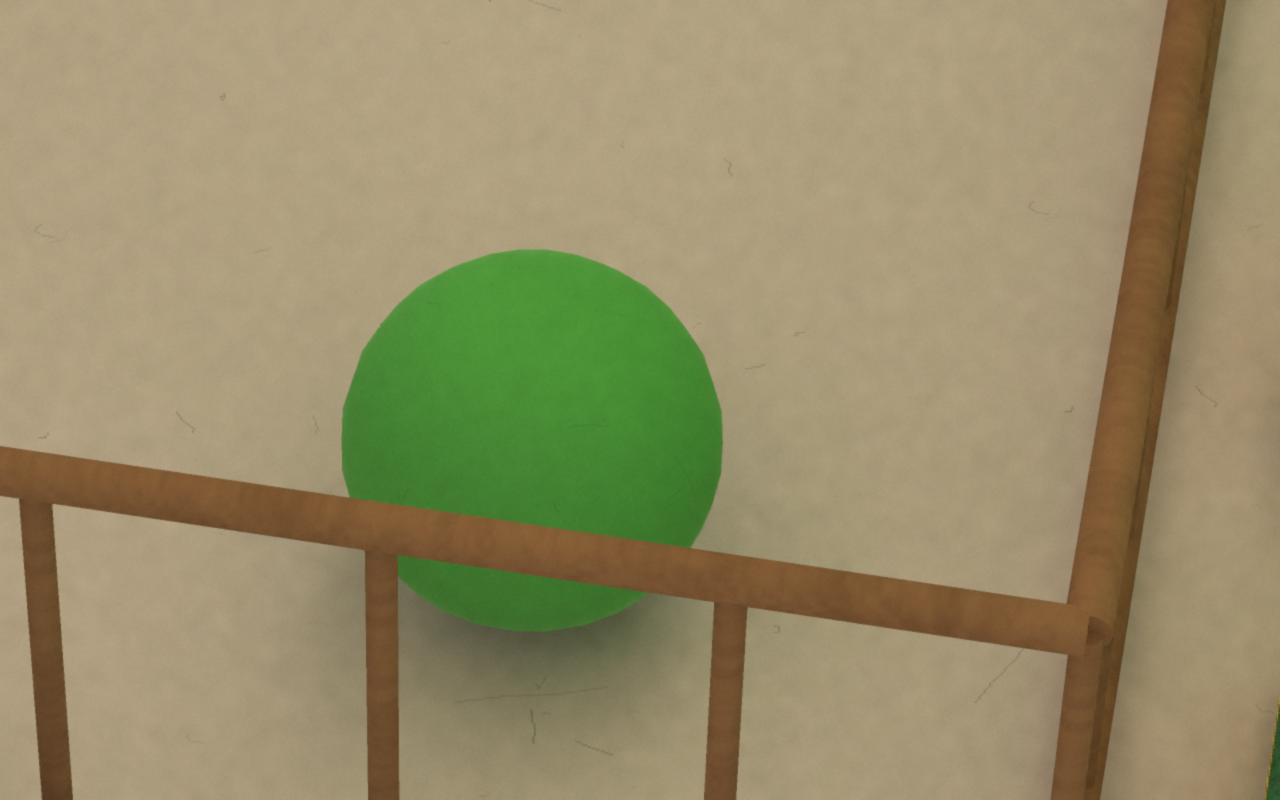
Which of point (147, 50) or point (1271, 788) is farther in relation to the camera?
point (147, 50)

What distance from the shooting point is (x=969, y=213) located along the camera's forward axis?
96.4cm

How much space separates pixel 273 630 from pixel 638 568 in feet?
0.438

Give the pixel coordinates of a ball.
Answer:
(534, 423)

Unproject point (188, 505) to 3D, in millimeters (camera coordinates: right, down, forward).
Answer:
(-59, 14, 785)

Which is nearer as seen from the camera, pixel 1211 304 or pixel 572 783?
pixel 572 783

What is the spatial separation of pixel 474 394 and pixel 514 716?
0.055 m

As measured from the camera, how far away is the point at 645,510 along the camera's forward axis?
34.21 inches

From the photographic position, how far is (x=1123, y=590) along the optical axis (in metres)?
0.901

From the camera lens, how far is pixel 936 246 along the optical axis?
37.74 inches

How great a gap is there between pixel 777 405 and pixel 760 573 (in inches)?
6.22

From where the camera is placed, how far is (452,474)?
864 millimetres

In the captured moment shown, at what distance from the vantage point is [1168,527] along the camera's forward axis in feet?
3.015

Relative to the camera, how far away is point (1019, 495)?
36.33 inches

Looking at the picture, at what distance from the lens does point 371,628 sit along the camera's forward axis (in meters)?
0.798

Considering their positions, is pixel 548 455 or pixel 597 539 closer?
pixel 597 539

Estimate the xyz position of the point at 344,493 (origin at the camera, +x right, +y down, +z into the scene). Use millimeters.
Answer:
(-45, 14, 920)
